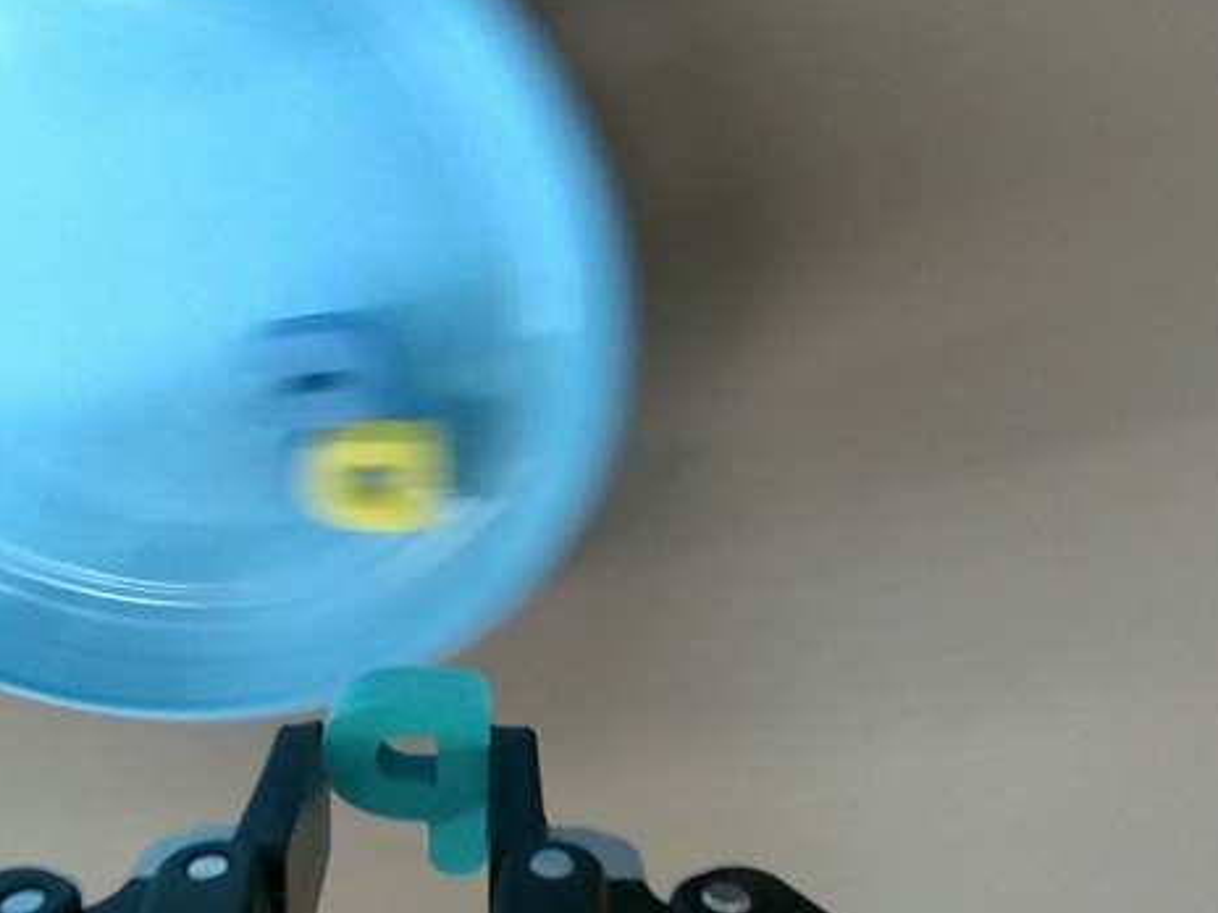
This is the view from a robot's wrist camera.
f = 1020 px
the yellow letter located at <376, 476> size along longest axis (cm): 3
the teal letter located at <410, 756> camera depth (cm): 15
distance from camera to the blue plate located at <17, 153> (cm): 19
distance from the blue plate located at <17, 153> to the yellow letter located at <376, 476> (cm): 9
